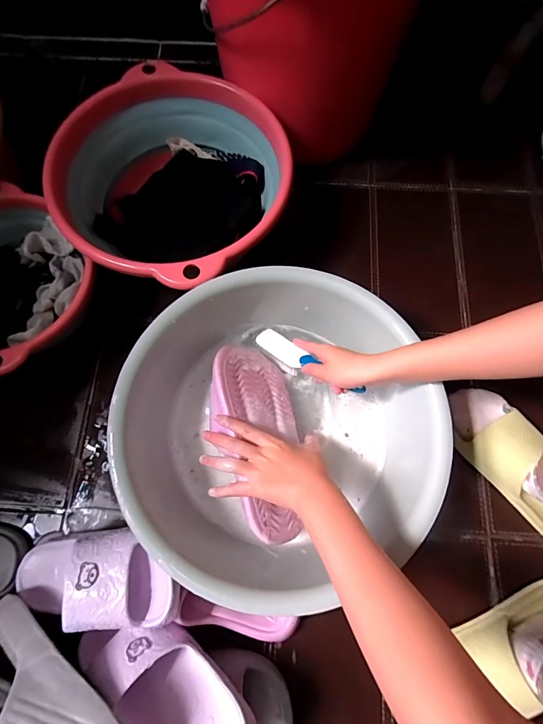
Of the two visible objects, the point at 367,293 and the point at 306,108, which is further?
the point at 306,108

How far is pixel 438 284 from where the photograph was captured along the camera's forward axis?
0.667 m

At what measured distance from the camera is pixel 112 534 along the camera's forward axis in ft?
1.453

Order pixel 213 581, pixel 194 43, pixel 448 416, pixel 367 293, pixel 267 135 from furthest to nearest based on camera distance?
pixel 194 43, pixel 267 135, pixel 367 293, pixel 448 416, pixel 213 581

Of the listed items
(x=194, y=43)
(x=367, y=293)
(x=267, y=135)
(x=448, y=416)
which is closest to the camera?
(x=448, y=416)

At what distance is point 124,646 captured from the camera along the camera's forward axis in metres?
0.406

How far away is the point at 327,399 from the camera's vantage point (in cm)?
53.8

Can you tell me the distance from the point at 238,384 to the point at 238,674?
0.351 meters

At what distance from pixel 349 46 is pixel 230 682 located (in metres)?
0.805

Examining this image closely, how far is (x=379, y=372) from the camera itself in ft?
1.358

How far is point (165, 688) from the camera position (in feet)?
1.307

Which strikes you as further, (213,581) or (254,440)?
(254,440)

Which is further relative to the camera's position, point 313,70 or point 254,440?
point 313,70

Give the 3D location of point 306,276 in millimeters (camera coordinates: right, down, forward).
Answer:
(46, -113, 467)

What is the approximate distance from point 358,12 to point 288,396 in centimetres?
48.1

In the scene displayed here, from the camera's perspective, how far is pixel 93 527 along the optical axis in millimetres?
502

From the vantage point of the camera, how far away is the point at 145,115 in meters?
0.613

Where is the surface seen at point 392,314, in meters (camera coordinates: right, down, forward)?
(0.154, -0.061, 0.450)

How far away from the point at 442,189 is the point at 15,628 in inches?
36.43

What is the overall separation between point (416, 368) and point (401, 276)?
0.345 m

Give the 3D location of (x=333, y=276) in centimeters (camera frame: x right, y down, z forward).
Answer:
(8.2, -11.2, 46.5)

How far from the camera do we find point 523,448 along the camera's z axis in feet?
1.574

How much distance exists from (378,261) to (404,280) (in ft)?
0.211
